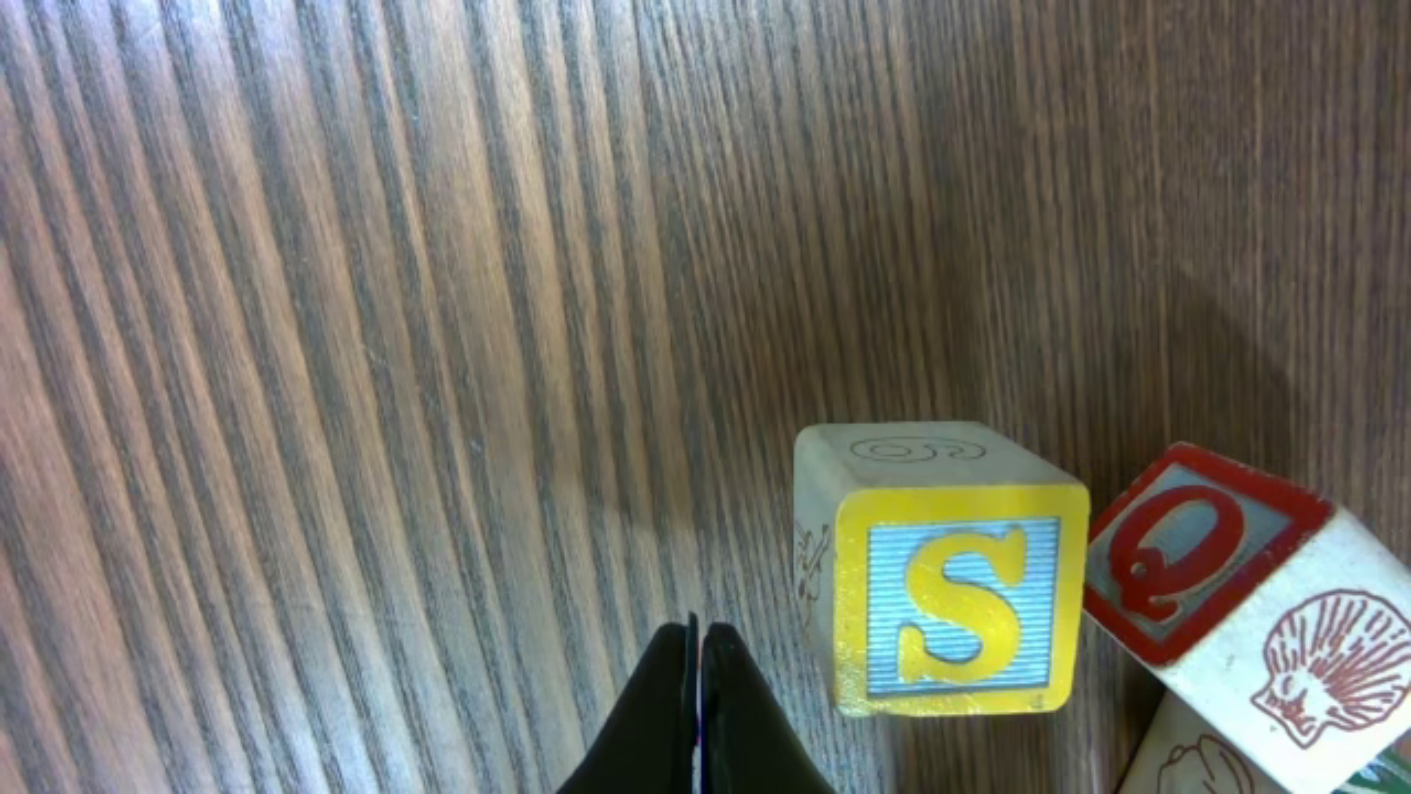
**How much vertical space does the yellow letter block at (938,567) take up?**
~0.030 m.

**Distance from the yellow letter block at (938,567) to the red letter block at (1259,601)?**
~0.040 m.

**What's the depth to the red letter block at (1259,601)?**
~0.085 m.

